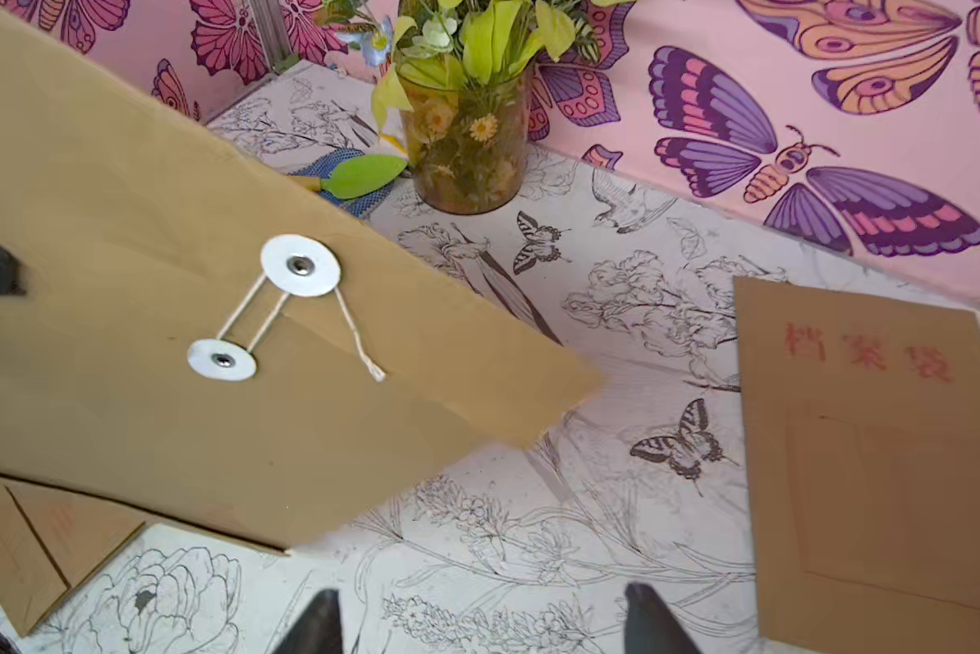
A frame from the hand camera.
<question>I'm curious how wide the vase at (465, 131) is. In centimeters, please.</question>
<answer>13.8 centimeters</answer>
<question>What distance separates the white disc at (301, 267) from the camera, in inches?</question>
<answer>7.0 inches</answer>
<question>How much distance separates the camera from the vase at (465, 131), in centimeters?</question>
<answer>60.0 centimeters</answer>
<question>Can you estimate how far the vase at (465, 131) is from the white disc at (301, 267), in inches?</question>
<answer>17.9 inches</answer>
